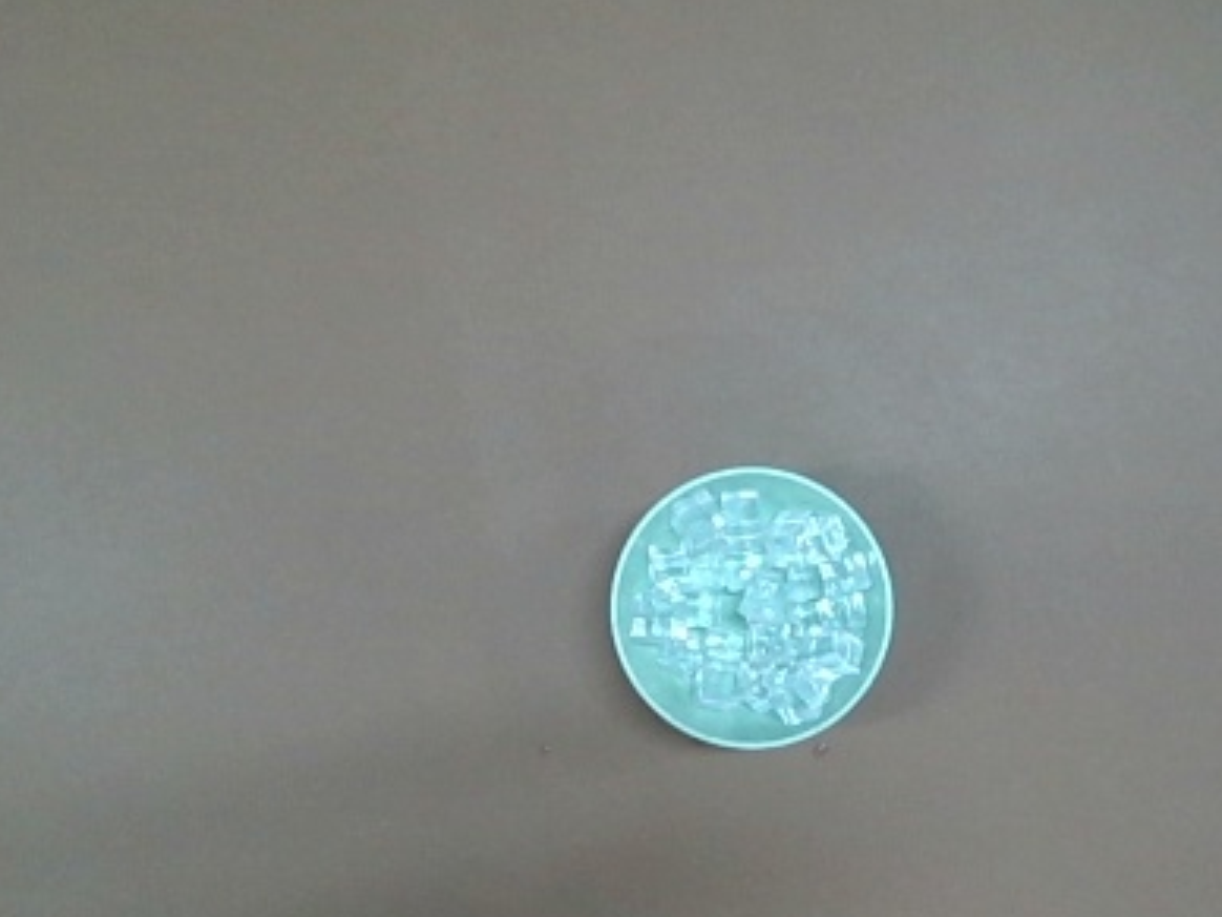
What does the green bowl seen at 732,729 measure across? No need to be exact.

~14 centimeters

